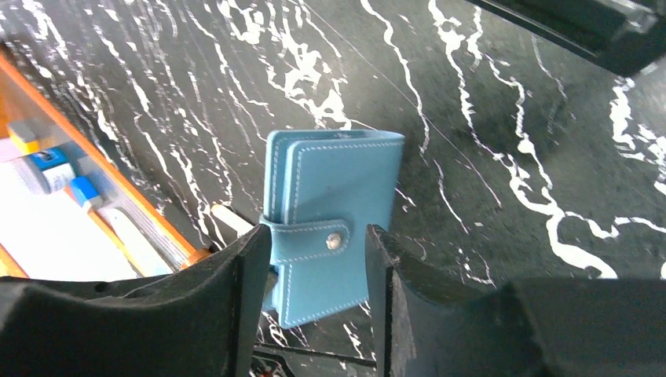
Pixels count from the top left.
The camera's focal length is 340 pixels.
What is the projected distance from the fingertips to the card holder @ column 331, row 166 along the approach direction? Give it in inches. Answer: 1.3 inches
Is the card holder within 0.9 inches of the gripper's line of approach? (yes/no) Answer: yes
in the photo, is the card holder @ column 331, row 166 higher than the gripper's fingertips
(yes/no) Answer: yes
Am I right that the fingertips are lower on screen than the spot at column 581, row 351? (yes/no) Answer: no
